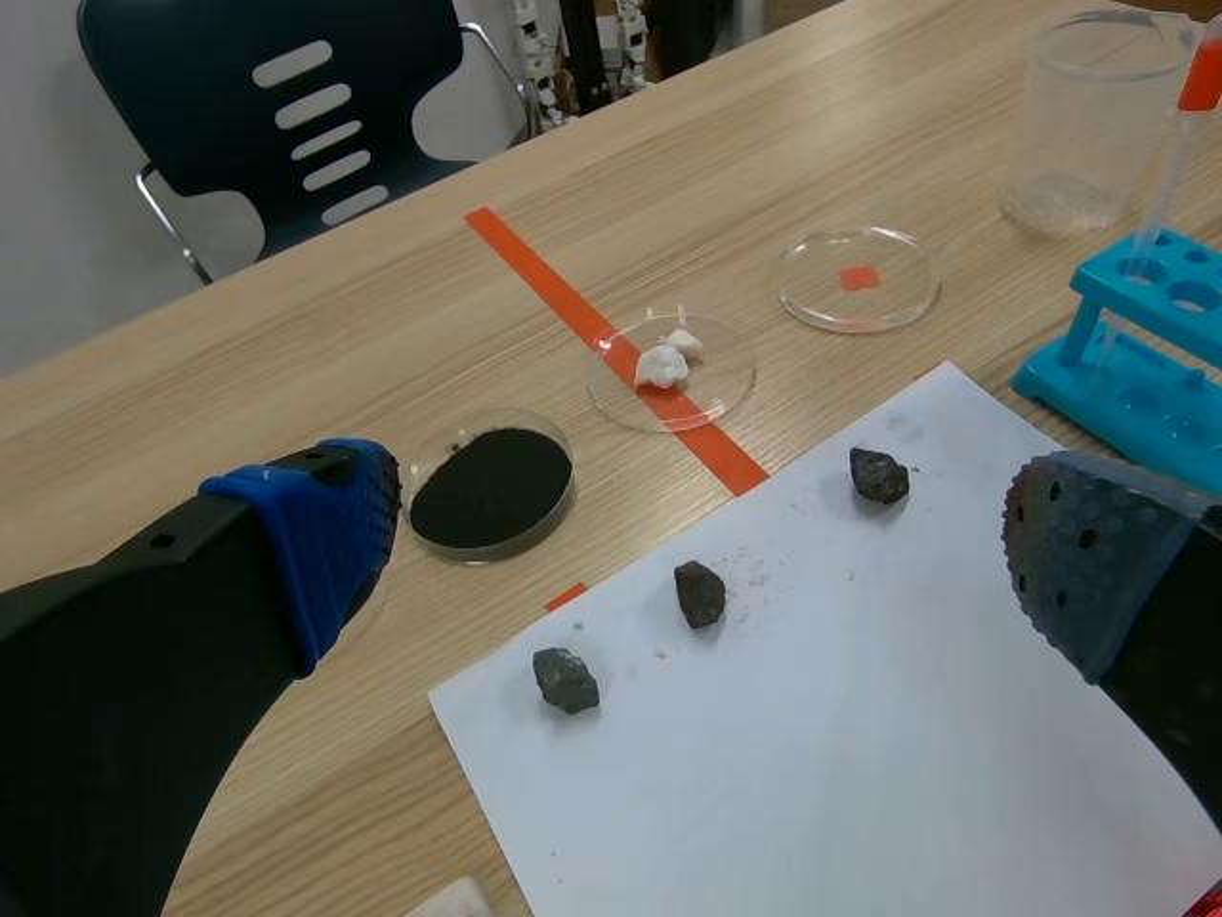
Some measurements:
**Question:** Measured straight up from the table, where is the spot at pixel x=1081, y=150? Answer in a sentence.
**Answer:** It's 5.0 cm up.

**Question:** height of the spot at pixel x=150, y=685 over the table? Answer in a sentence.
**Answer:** It's 22.5 cm up.

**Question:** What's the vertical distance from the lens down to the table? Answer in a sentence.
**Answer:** The camera is at 28.5 cm.

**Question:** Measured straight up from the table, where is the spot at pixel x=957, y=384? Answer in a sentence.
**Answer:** Its height is 0.0 cm.

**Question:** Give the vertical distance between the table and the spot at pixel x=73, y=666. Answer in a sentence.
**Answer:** It's 23.4 cm up.

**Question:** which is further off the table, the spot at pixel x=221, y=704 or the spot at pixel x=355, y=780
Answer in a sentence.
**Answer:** It's the spot at pixel x=221, y=704.

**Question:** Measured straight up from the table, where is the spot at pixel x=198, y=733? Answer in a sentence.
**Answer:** Its height is 21.6 cm.

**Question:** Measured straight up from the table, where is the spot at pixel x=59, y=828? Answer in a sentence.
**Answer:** It's 22.7 cm up.

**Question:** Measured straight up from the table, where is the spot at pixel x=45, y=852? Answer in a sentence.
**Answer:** Its height is 22.7 cm.

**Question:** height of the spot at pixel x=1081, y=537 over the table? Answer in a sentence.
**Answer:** It's 20.3 cm up.

